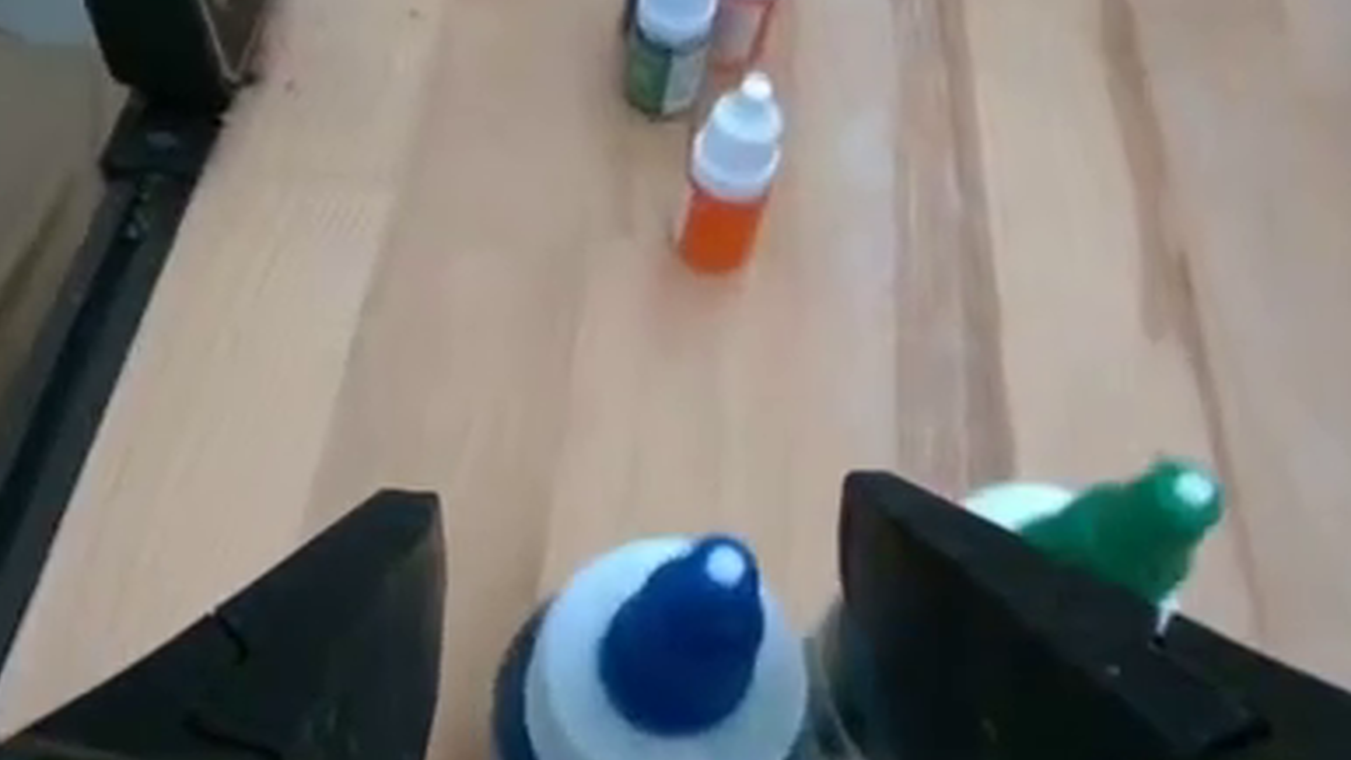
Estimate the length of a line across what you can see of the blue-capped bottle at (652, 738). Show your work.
Real span ≈ 3.1 cm
Opposite edges: (495, 738), (796, 738)
Apparent span = 796 − 495 = 301 px
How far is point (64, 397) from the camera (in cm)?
23.0
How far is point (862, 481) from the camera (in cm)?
10.1
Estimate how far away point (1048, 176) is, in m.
0.281
